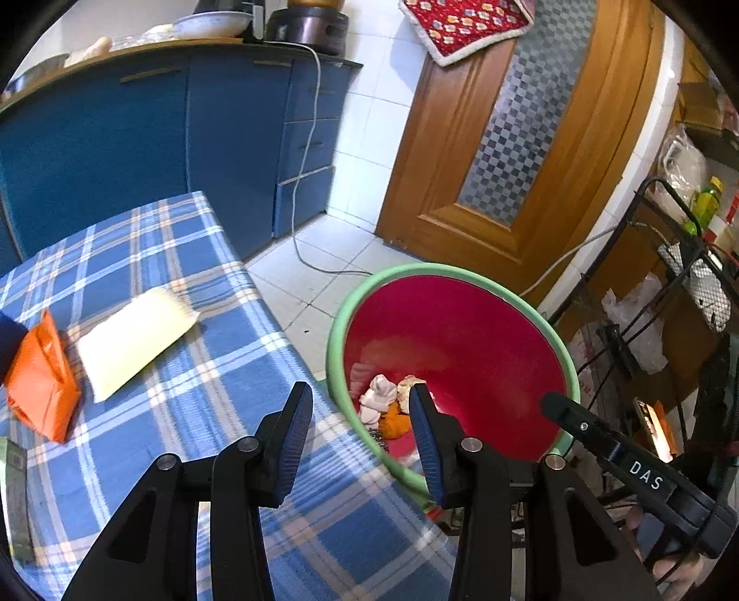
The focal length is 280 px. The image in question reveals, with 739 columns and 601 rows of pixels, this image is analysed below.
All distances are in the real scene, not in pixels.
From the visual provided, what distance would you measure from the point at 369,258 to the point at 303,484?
1149 millimetres

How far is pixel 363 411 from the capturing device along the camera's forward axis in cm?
41.5

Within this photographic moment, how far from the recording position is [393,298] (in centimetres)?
31.0

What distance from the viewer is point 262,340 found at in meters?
0.179

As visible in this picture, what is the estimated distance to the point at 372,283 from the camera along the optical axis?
0.273 meters

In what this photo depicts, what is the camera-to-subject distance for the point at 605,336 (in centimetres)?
36.4

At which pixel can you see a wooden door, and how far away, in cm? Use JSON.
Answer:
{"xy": [508, 139], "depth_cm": 80.1}

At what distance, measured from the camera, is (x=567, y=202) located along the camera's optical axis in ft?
2.747

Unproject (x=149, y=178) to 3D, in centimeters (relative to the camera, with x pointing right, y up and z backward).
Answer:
(-48.9, 31.5, -46.0)

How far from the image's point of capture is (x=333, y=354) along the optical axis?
22.5 cm

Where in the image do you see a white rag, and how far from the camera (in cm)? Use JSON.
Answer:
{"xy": [379, 398], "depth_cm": 42.0}

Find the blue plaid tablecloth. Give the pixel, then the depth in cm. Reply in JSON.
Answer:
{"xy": [222, 370], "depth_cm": 15.8}

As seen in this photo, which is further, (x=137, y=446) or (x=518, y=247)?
(x=518, y=247)

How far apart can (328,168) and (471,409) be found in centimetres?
116.2

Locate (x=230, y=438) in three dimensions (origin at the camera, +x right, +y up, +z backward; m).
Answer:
(-0.072, -0.066, -0.132)

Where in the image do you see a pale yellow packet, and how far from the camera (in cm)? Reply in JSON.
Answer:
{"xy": [134, 338], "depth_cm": 13.5}

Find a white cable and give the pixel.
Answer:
(302,164)

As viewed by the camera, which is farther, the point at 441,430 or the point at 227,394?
the point at 227,394

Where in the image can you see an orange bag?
(42,384)

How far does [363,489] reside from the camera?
129mm

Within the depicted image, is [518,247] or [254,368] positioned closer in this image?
[254,368]

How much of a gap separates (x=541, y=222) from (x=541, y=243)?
96 mm

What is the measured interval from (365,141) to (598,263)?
3.417 ft
